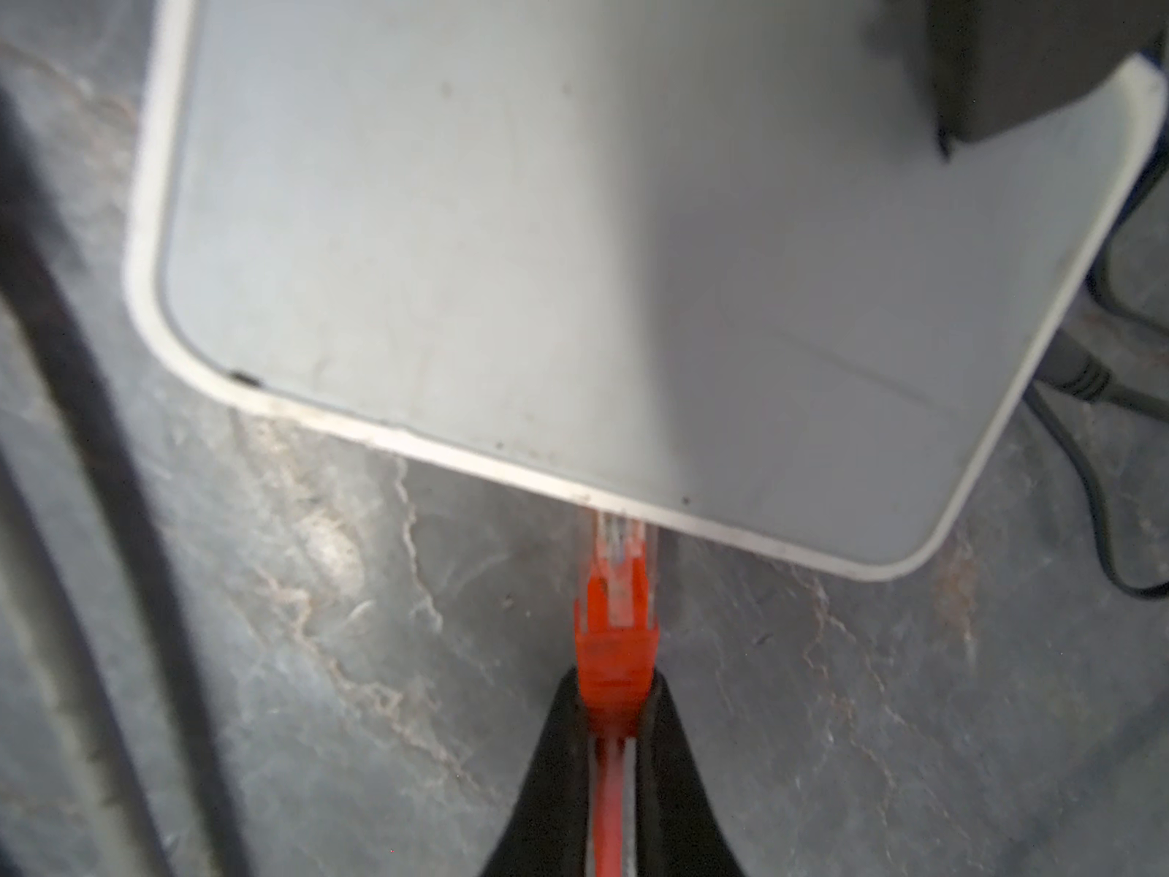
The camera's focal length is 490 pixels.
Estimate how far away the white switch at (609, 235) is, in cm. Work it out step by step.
Physical span ≈ 12.4 cm
Opposite edges: (141, 137), (1054, 330)
Span in pixels = √((1054 − 141)² + (330 − 137)²) = 933 px
Distance from the camera = focal length × physical span ÷ span in pixels = 490 × 12.4 ÷ 933 = 6.5 cm
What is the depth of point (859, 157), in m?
0.065
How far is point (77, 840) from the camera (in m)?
0.084
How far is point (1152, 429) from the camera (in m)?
0.106
